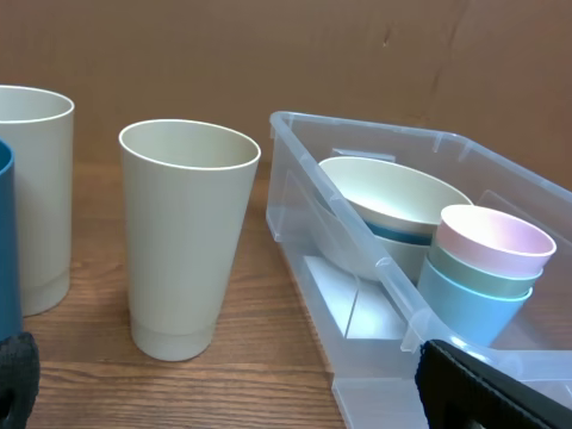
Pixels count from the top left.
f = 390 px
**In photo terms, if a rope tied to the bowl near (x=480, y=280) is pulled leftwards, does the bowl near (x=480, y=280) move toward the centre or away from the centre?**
Toward the centre

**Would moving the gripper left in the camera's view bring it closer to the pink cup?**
No

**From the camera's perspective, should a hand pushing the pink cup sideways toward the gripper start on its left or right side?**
Right

